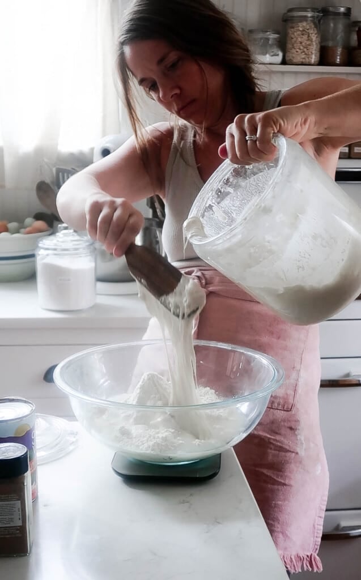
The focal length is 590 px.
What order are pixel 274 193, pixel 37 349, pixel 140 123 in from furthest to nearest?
pixel 37 349, pixel 140 123, pixel 274 193

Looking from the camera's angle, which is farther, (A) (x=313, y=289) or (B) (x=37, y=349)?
(B) (x=37, y=349)

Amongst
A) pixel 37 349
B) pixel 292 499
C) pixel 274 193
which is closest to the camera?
pixel 274 193

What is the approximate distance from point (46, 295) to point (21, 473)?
96cm

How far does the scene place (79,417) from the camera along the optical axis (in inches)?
30.5

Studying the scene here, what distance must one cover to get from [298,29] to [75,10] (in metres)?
0.71

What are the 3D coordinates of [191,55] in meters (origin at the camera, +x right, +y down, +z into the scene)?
(0.02, -0.42, 1.07)

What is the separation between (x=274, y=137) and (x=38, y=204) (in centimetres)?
137

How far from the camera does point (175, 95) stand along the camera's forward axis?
1087 millimetres

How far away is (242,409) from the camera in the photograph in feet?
2.54

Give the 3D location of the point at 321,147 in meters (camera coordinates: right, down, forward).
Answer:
(0.25, -0.26, 1.07)

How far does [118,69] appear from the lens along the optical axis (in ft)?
3.77

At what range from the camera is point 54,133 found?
6.37 feet

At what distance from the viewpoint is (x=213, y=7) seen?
1102mm

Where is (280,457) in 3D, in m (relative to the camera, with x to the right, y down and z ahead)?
(0.18, 0.30, 1.06)

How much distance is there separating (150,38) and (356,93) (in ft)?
1.27

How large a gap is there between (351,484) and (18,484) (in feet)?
4.50

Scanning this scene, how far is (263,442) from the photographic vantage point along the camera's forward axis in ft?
3.47

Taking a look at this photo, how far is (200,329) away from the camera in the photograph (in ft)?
3.71

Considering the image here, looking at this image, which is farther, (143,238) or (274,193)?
(143,238)

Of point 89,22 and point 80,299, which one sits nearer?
point 80,299

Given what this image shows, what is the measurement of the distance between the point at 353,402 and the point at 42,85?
1.38 metres

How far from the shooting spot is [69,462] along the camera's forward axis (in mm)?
801
